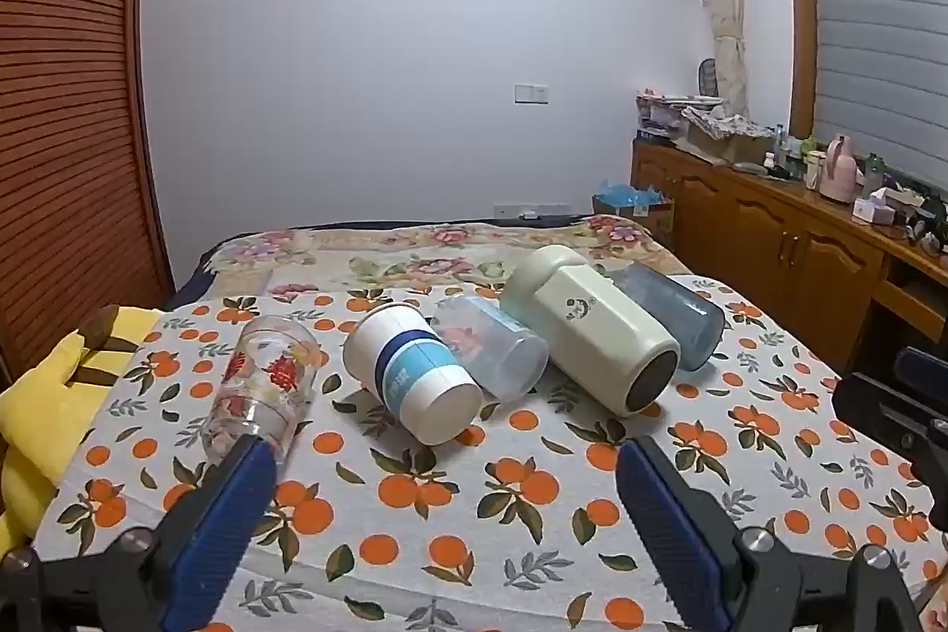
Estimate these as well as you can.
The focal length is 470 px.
Copying the photo's arrangement of the paper cup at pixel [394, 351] and the yellow plush toy onto a shelf, which side would the paper cup occupy, right or left?
[1] left
[2] right
Answer: 2
Which way does the yellow plush toy slide in the picture if it's pulled toward the paper cup, left or right?
[1] right
[2] left
Answer: 1
